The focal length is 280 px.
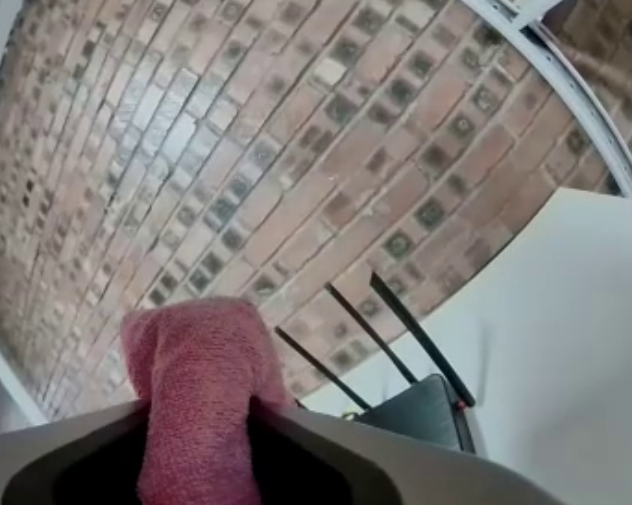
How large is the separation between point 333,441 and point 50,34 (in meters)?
1.20

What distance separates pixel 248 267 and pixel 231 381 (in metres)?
0.55

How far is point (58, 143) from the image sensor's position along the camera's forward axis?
0.59 meters

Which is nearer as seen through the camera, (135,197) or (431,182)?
(431,182)

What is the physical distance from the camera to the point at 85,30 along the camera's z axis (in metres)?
0.49

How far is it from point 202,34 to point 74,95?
45.5cm

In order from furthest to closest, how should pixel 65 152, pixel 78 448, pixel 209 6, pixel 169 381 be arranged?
pixel 65 152, pixel 209 6, pixel 169 381, pixel 78 448

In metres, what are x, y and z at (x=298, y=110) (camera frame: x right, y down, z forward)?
(-0.021, -0.274, 0.520)

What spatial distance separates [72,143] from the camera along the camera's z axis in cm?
58.6

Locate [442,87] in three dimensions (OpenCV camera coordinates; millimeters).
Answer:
(244, -287, 485)

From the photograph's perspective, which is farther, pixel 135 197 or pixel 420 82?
pixel 135 197

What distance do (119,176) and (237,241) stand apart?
0.38 metres

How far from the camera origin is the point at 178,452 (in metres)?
0.06

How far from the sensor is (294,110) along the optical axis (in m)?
0.52

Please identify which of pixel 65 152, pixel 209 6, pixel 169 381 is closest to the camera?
pixel 169 381

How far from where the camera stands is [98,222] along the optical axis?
64.4 centimetres

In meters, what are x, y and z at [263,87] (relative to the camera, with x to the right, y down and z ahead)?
(-0.086, -0.331, 0.514)

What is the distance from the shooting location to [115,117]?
554mm

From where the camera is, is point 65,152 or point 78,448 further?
point 65,152

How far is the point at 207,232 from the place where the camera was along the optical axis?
60.7cm

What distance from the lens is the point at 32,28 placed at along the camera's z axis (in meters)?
0.48

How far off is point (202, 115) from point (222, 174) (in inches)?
5.58

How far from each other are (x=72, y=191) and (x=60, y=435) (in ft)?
3.03
